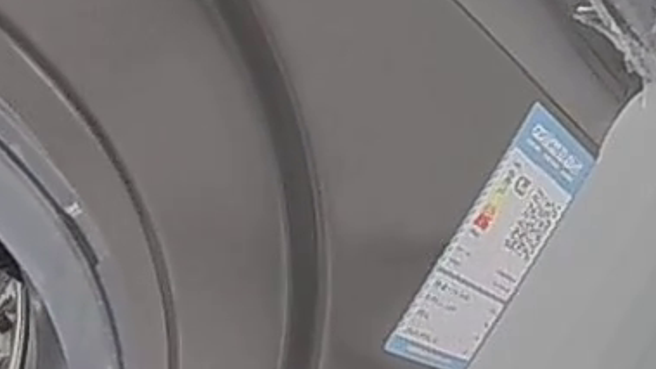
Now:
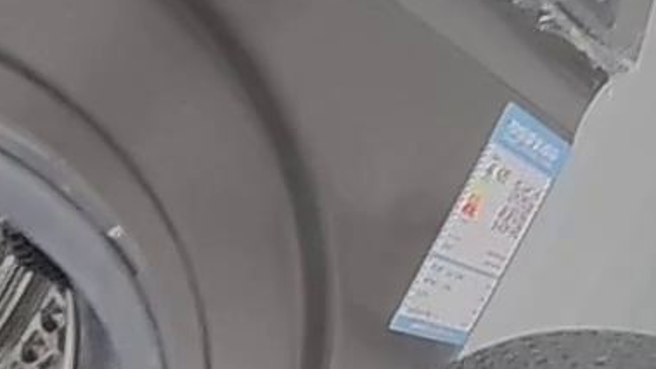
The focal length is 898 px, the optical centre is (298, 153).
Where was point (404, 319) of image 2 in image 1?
[400, 342]
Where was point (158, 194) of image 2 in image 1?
[129, 170]
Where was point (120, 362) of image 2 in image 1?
[69, 368]
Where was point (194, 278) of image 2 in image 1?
[165, 274]
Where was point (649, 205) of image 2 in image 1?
[636, 245]
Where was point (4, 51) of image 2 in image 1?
out of view
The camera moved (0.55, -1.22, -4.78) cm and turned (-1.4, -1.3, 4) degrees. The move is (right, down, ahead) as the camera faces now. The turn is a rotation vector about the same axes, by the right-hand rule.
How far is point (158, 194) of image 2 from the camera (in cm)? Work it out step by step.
Match in image 1: (129, 170)
Lens distortion: small
Without the rotation = (129, 170) rotated by (1.4, 1.3, -4) degrees = (151, 159)
Parallax in y = 159 − 194 = -35 px
Pixels from centre = 159 − 153 = 6 px
Depth = (focal length × move down − pixels from centre × move ahead) ÷ parallax = (898 × (-1.22) − 6 × (-4.78)) ÷ (-35) = (-1095.56 − (-28.68)) ÷ (-35) = -1066.88 ÷ (-35) = 30.5 cm
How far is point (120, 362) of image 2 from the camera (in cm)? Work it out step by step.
Match in image 1: (69, 368)
Lens distortion: too large to triangulate
Depth by eye ≈ 30.4 cm
